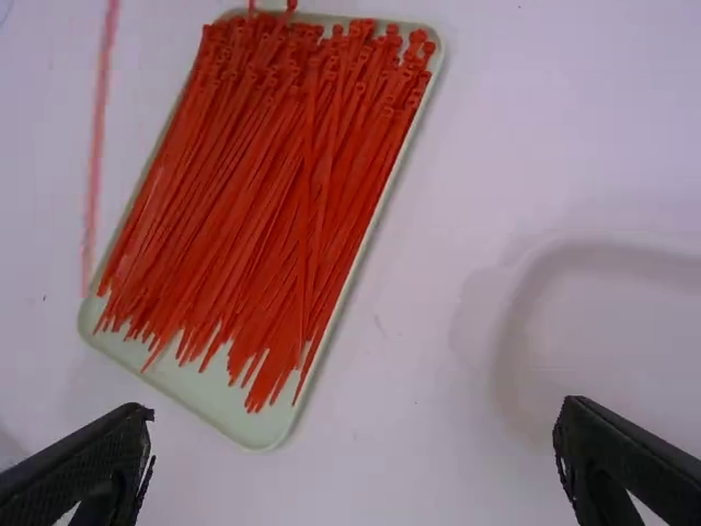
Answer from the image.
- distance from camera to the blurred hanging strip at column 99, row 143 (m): 0.49
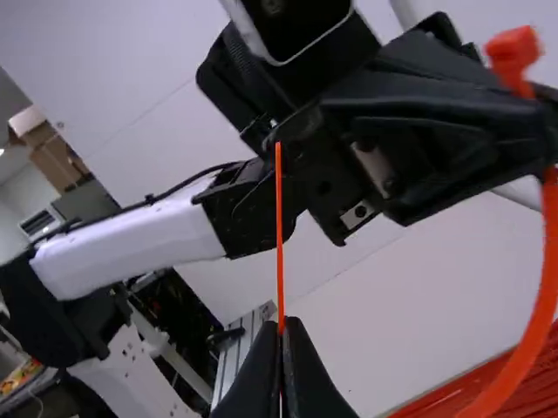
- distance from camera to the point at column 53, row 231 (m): 0.33
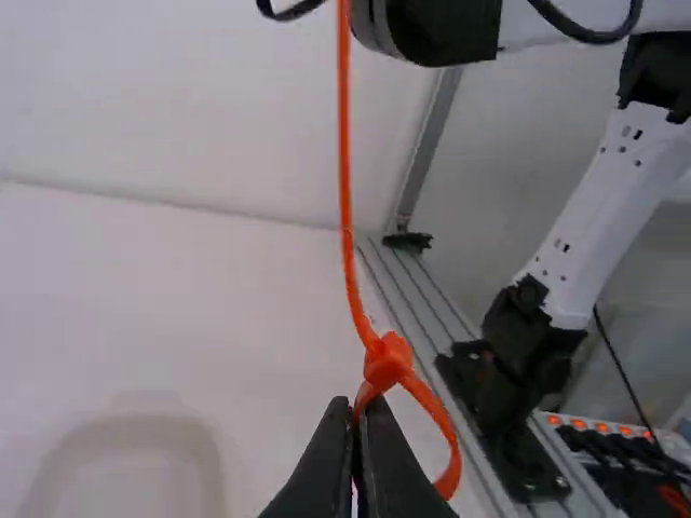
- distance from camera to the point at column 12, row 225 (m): 0.62
